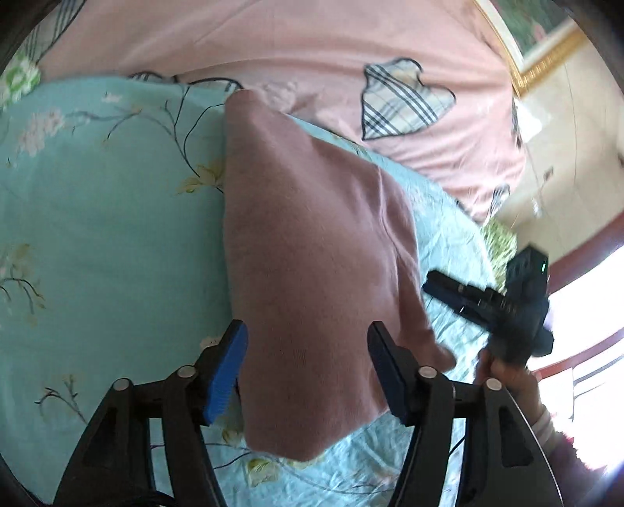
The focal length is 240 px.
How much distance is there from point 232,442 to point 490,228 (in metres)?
1.404

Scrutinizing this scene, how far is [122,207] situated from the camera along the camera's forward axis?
0.153 meters

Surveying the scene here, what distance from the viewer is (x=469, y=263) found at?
0.484 m

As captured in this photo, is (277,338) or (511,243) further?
(511,243)

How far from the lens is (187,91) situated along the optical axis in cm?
20.8

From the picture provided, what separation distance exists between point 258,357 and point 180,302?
0.078 meters

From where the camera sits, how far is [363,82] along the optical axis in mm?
273

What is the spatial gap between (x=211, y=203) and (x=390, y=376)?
0.198 metres

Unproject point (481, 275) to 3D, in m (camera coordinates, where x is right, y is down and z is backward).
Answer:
(0.447, 0.031, -0.508)

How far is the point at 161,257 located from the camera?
0.552 feet

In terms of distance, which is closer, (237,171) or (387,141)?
(237,171)

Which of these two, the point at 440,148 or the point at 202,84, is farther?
the point at 440,148

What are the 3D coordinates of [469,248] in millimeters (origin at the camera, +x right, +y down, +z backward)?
(410, -37, -514)

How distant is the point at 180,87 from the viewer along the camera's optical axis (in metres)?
0.203

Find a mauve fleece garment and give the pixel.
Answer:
(312, 242)

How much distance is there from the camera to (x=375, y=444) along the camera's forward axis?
18.5 cm

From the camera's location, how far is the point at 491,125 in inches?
15.80

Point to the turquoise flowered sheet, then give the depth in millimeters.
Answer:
[109,218], 145 millimeters

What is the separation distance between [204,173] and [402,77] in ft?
1.067
